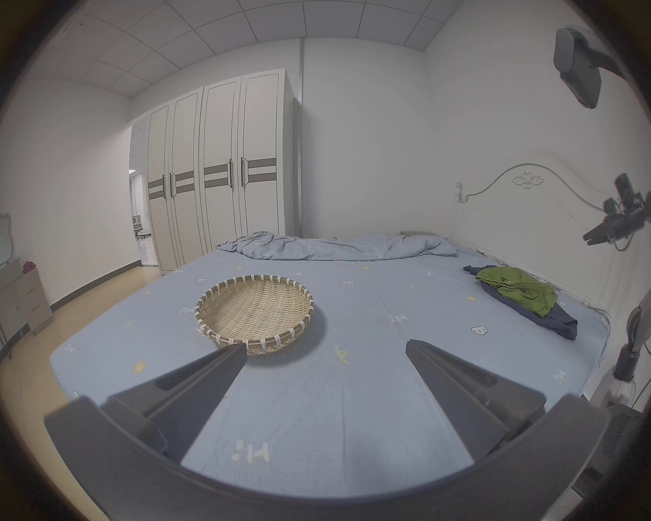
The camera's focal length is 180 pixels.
I'd like to know which is nearer the camera: the surface at 407,412 or the surface at 281,301. The surface at 407,412.
Please compare the surface at 271,196 and the surface at 326,183 and say which is nearer to the camera. The surface at 271,196.
Is the surface at 430,125 less than 3.3 m out from the lens? Answer yes or no. Yes.
Compute the depth of the surface at 316,398 in camera coordinates. (Unit: metres) 0.24 m.
Estimate, in the real 3D scene, the distance from the surface at 271,196 to the surface at 310,216. (Unit: metres) 0.61 m.
